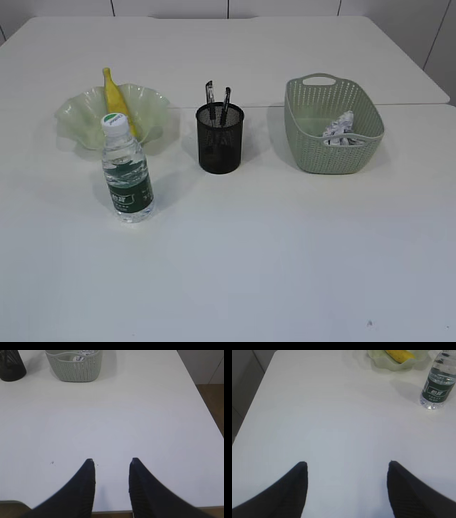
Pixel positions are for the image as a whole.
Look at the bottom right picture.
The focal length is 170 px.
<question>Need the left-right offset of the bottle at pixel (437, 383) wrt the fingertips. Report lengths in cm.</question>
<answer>19.8 cm right</answer>
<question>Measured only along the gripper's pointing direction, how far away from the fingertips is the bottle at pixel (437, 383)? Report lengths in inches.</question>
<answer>about 11.2 in</answer>
